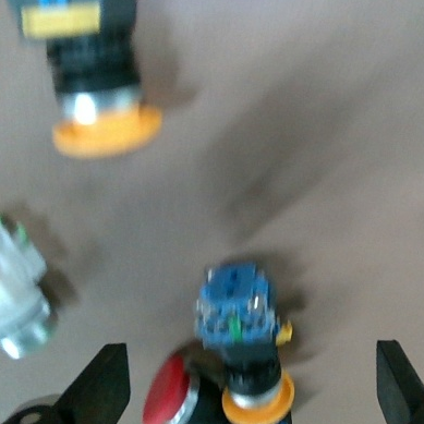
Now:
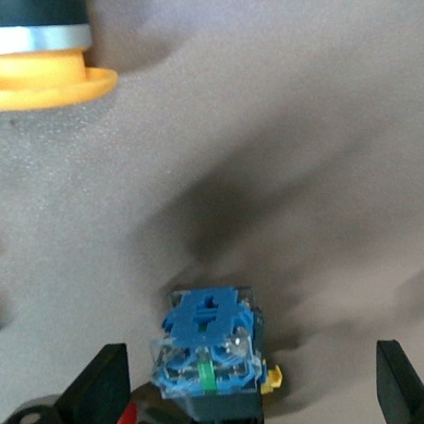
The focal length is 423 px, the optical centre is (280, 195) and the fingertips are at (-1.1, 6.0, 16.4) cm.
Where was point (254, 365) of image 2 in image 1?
[269, 320]
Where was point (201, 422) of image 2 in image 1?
[232, 363]
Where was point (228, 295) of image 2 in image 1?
[248, 269]
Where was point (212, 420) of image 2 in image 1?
[240, 361]
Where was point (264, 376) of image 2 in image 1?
[277, 329]
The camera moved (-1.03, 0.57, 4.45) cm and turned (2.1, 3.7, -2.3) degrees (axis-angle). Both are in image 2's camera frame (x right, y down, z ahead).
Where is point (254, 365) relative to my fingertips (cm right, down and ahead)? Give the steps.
Match in image 1: (269, 320)
Lens distortion: small
With the camera's turn undone = (269, 320) rotated by (-2.1, -3.7, 2.3) degrees = (236, 337)
Disparity in y = 337 - 365 = -28 px
Pixels from centre = 337 - 195 = 142 px
Depth = (focal length · move down - pixels from centre · move ahead) / disparity = (423 · 0.57 - 142 · 4.45) / (-28) = (241.11 - 631.9) / (-28) = -390.79 / (-28) = 14.0 cm
Right of the camera = (x - centre x) · depth / focal length = (254 - 280) · 14.0 / 423 = -0.9 cm
Down from the camera = (y - centre y) · depth / focal length = (365 - 195) · 14.0 / 423 = 5.6 cm
Offset = (right, down, depth) - fingertips = (-0.9, 5.6, 14.0) - (-1.1, 6.0, 16.4) = (0.2, -0.4, -2.4) cm
Between the fingers? yes
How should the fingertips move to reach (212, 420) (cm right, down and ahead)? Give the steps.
Match in image 1: (240, 361)
Lens distortion: small
With the camera's turn undone = (240, 361) rotated by (-2.1, -3.7, 2.3) degrees = (204, 378)
Disparity in y = 378 - 420 = -42 px
Pixels from centre = 378 - 195 = 183 px
Depth = (focal length · move down - pixels from centre · move ahead) / disparity = (423 · 0.57 - 183 · 4.45) / (-42) = (241.11 - 814.35) / (-42) = -573.24 / (-42) = 13.6 cm
Right of the camera = (x - centre x) · depth / focal length = (212 - 280) · 13.6 / 423 = -2.2 cm
Down from the camera = (y - centre y) · depth / focal length = (420 - 195) · 13.6 / 423 = 7.2 cm
Offset = (right, down, depth) - fingertips = (-2.2, 7.2, 13.6) - (-1.1, 6.0, 16.4) = (-1.1, 1.2, -2.8) cm
Between the fingers? maybe
